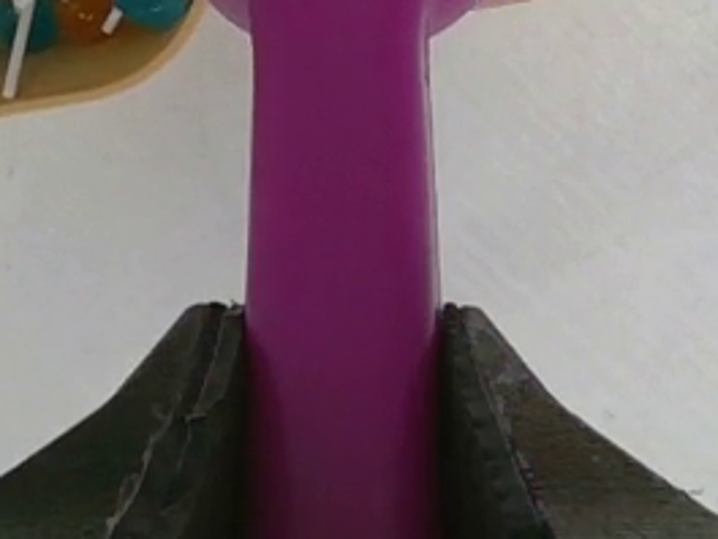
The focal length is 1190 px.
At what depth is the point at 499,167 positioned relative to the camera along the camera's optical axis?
30.3 cm

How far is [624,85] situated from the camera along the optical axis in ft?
0.946

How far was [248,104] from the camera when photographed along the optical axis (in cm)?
29.8

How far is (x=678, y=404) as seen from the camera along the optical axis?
33.9 cm

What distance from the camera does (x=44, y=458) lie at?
0.312 ft

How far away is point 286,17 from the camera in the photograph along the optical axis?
0.152 meters

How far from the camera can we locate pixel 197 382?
0.113m

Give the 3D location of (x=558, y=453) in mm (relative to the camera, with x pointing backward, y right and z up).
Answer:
(-95, 16, -14)

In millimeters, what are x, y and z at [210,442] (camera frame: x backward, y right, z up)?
(-99, -12, -14)

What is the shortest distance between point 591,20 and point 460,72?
1.33 inches

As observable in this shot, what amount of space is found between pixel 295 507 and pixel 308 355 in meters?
0.017

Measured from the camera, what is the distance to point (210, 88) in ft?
0.972

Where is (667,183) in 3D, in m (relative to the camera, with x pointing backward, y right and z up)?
(-0.302, 0.079, 0.022)

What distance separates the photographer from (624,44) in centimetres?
28.3
